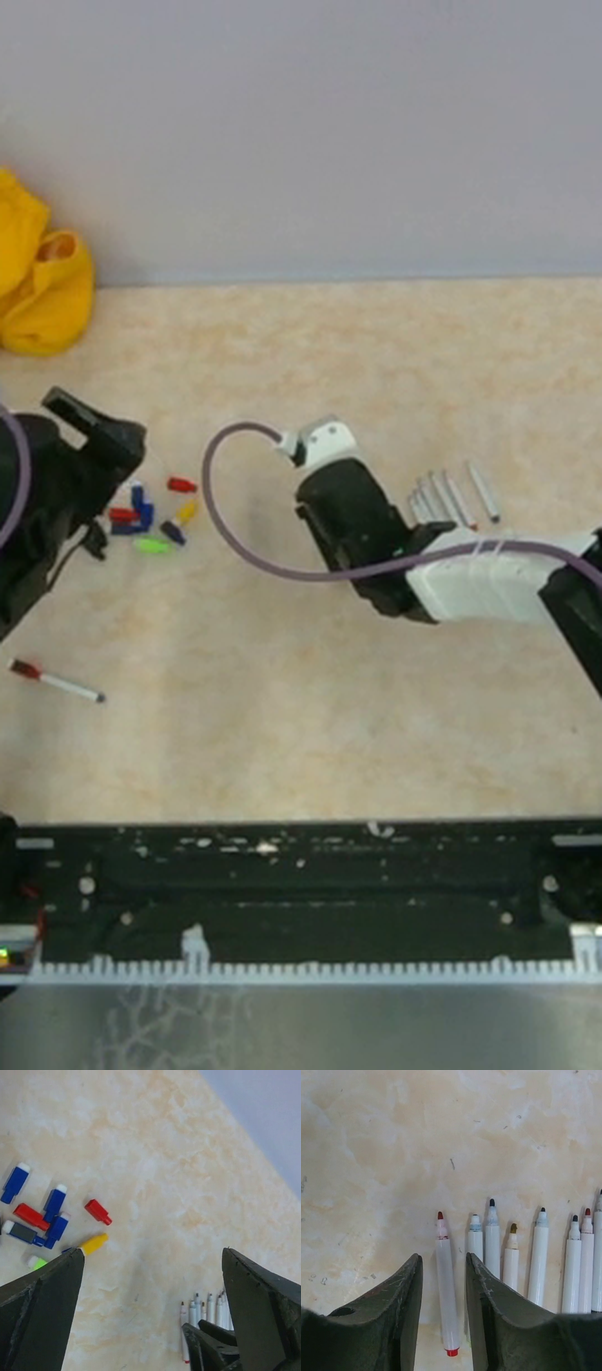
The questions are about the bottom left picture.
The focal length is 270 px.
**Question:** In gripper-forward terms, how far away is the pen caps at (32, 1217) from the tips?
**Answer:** 8.5 centimetres

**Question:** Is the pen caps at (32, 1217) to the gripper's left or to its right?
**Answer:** left

